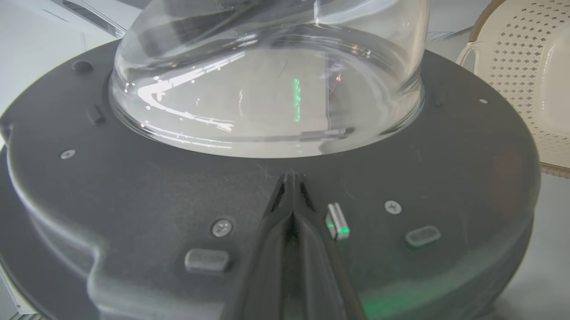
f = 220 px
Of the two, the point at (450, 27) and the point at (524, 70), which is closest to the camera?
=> The point at (524, 70).
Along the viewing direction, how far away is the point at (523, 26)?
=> 24.8 cm.
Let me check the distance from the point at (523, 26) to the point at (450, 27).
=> 10.9 cm.
